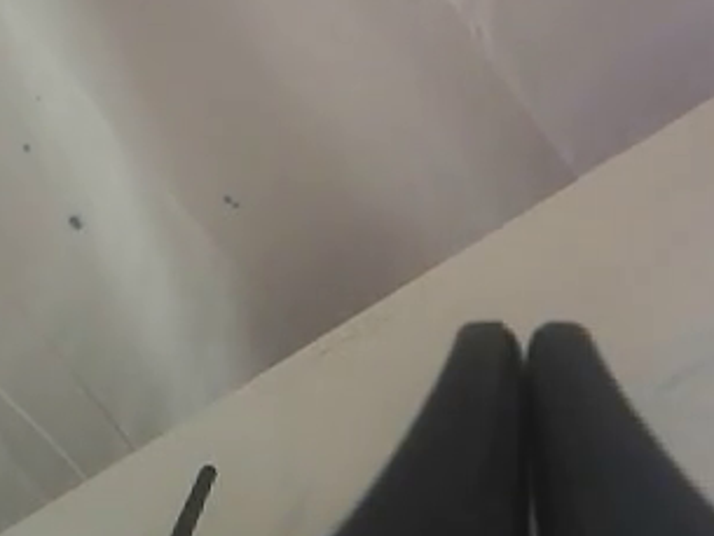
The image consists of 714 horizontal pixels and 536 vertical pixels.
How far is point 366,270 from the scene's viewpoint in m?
0.873

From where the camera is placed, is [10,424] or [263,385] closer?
[263,385]

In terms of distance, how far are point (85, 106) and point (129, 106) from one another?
32mm

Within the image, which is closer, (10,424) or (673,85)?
(673,85)

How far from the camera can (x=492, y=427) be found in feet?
0.316

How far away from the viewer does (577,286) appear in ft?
2.074

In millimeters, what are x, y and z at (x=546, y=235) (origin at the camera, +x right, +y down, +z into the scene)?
(117, -19, 710)

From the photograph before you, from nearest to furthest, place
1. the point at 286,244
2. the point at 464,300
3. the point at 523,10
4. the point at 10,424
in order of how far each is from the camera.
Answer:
the point at 464,300 < the point at 523,10 < the point at 286,244 < the point at 10,424

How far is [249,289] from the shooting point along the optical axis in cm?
88.8

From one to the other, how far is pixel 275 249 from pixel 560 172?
0.716ft

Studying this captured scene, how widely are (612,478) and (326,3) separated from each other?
73.2 centimetres

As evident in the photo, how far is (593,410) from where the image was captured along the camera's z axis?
97mm

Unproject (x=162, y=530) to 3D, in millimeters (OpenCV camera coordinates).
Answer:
(-109, 148, 715)

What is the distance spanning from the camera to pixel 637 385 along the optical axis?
521 millimetres

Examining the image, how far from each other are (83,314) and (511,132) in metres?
0.354

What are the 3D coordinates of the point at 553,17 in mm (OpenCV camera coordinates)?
(136, -174, 783)

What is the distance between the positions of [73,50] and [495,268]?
0.338 meters

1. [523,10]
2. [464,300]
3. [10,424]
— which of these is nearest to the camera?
[464,300]

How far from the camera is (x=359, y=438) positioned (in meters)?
0.650

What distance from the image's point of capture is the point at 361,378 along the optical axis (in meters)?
0.709

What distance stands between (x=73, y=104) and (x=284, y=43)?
15.8 centimetres

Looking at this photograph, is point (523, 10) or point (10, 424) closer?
point (523, 10)

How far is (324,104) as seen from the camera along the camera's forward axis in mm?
820
